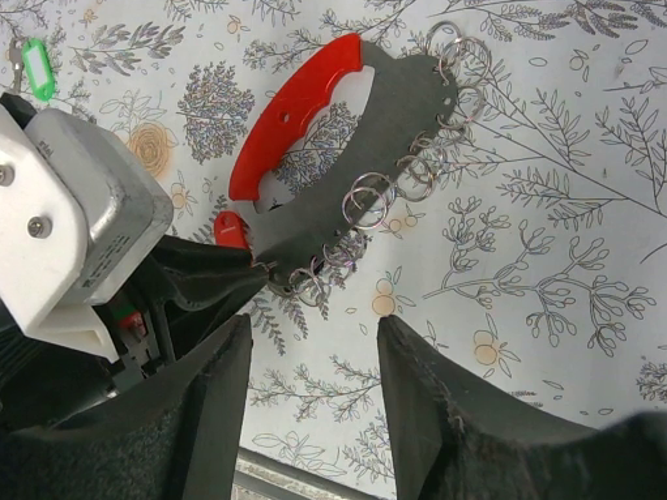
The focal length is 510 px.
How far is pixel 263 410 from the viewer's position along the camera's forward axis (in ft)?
1.031

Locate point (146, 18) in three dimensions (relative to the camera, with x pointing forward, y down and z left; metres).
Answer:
(0.345, -0.158, 0.127)

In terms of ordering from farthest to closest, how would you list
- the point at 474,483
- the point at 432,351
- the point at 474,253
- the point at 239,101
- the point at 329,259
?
the point at 239,101, the point at 329,259, the point at 474,253, the point at 432,351, the point at 474,483

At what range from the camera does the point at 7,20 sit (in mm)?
409

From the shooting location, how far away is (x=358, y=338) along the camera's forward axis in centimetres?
28.6

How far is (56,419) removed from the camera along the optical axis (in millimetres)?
188

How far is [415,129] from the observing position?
267 millimetres

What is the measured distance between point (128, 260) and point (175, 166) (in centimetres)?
20.8

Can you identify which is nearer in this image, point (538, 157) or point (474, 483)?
point (474, 483)

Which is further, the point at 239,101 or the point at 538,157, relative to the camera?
the point at 239,101

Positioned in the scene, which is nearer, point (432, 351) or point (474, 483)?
point (474, 483)

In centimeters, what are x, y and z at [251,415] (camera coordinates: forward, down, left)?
(31.8, 10.4, 5.2)

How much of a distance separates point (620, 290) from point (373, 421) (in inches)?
5.56

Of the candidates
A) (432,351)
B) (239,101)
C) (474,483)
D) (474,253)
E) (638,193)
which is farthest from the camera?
(239,101)

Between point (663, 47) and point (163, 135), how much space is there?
282mm

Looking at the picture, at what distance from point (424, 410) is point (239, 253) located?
0.680 ft

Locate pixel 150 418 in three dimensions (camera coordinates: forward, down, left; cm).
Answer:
(7.3, 2.5, 2.7)

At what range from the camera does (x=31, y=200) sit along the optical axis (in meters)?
0.127

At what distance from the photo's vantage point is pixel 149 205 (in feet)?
0.444

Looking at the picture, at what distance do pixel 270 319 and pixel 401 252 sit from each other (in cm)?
9.2

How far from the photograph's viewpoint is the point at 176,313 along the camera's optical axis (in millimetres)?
216

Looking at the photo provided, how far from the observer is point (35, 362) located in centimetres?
17.9

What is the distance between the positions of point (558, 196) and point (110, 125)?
29.8 centimetres
